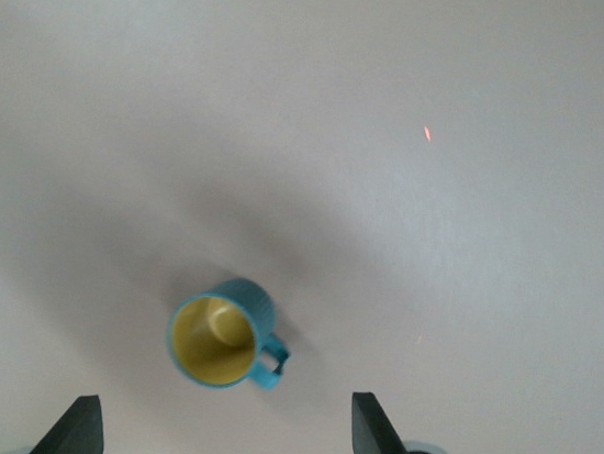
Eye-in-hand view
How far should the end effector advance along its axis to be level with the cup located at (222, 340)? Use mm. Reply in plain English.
To be level with the cup located at (222, 340), the gripper must still advance 253 mm.
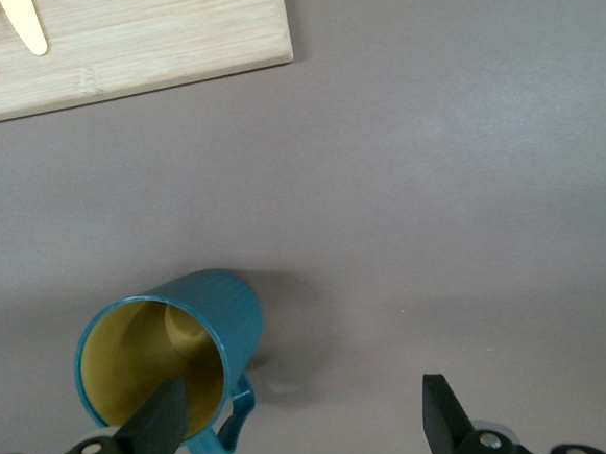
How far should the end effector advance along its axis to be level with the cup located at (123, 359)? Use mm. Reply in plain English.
To be level with the cup located at (123, 359), the gripper must still advance 77 mm.
